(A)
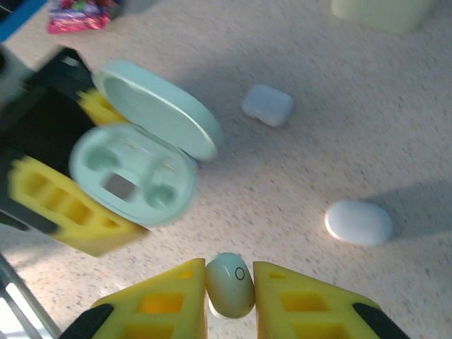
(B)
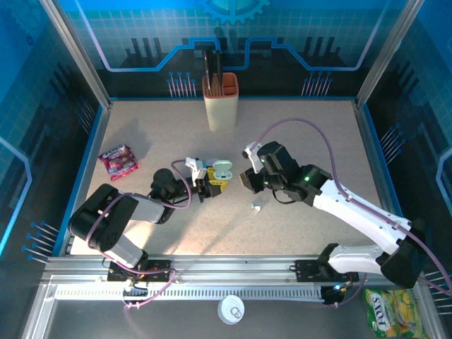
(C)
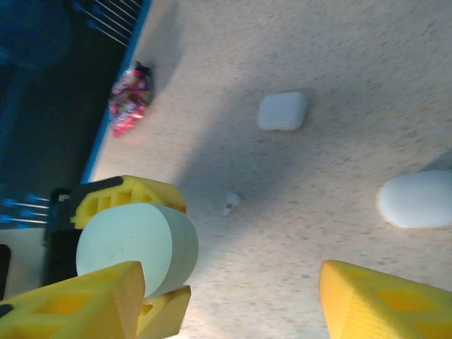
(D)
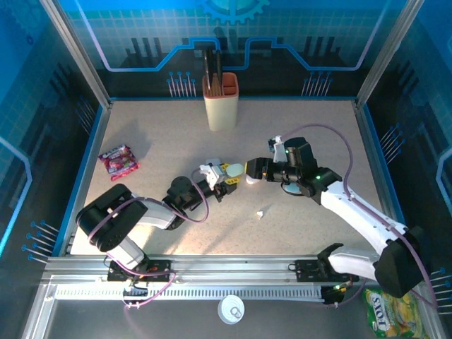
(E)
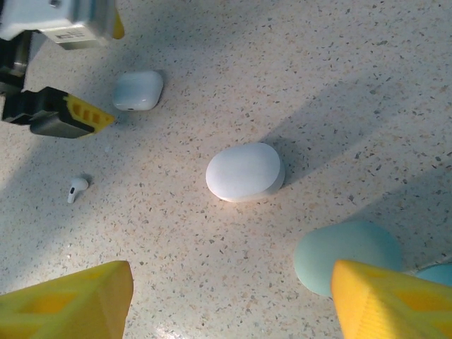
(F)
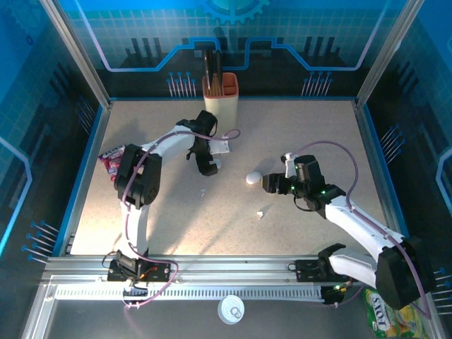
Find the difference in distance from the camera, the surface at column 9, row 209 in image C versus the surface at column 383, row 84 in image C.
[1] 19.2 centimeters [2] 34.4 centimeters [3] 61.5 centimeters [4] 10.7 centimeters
2
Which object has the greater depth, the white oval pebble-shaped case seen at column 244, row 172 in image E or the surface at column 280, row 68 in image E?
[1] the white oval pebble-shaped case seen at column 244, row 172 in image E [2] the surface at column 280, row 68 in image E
2
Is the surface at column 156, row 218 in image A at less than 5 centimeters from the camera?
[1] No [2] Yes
1
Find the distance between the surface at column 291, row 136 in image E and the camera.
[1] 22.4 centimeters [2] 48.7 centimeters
1
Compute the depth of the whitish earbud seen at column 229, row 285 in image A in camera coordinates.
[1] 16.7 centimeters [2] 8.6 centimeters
2
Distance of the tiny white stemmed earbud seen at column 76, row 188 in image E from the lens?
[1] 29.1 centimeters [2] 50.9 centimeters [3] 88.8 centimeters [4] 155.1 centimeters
1
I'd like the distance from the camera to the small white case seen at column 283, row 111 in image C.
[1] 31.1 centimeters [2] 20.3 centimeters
1
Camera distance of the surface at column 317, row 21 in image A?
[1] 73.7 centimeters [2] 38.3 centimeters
2
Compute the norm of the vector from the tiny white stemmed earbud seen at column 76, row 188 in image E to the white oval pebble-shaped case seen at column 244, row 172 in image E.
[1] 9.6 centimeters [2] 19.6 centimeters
2
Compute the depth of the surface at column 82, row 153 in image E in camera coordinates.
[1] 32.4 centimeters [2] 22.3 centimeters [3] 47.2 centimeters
1
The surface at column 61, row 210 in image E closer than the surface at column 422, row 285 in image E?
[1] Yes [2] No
2
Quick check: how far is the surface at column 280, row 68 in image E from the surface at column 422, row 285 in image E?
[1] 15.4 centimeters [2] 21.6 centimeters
2
